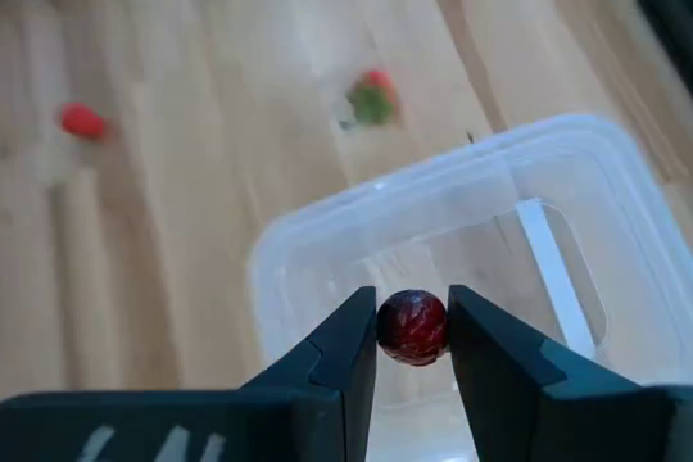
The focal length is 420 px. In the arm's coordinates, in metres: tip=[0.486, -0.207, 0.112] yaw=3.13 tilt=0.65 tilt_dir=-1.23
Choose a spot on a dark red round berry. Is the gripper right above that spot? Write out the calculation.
Dark red round berry: at (411, 326)
Spot straight below the gripper: (413, 305)
Offset right in the picture ≈ 0.001 m
Offset up in the picture ≈ -0.006 m
Picture right, in the arm's axes = (cos(yaw), sin(yaw)) = (cos(3.13), sin(3.13)) = (-1.000, 0.012)
Picture up, in the arm's axes = (-sin(yaw), cos(yaw)) = (-0.012, -1.000)
Move = offset right · picture right + offset up · picture up = 0.001 · (-1.000, 0.012) + (-0.006) · (-0.012, -1.000) = (-0.001, 0.006) m
Target = tip + move = (0.486, -0.207) + (-0.001, 0.006) = (0.485, -0.201) m
Length of the move = √((-0.001)² + 0.006²) = 0.006 m
Lined up (within 0.02 m)? 0.006 < 0.02, so yes
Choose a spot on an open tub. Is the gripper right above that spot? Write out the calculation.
Open tub: at (485, 257)
Spot straight below the gripper: (413, 305)
Offset right in the picture ≈ 0.020 m
Offset up in the picture ≈ 0.032 m
Picture right, in the arm's axes = (cos(yaw), sin(yaw)) = (cos(3.13), sin(3.13)) = (-1.000, 0.012)
Picture up, in the arm's axes = (-sin(yaw), cos(yaw)) = (-0.012, -1.000)
Move = offset right · picture right + offset up · picture up = 0.020 · (-1.000, 0.012) + 0.032 · (-0.012, -1.000) = (-0.020, -0.032) m
Target = tip + move = (0.486, -0.207) + (-0.020, -0.032) = (0.466, -0.239) m
Length of the move = √((-0.020)² + (-0.032)²) = 0.038 m
Lined up (within 0.02 m)? 0.038 ≥ 0.02, so no
